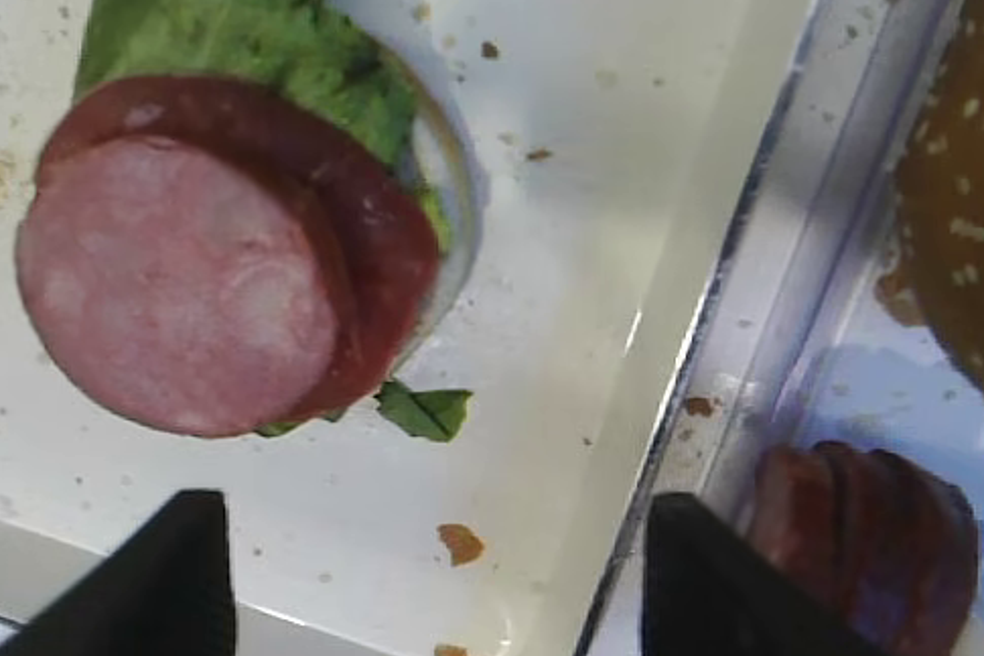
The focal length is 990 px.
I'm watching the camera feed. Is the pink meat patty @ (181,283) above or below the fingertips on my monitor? above
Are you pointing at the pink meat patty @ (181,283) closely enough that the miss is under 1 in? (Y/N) N
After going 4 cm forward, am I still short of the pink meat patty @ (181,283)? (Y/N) Y
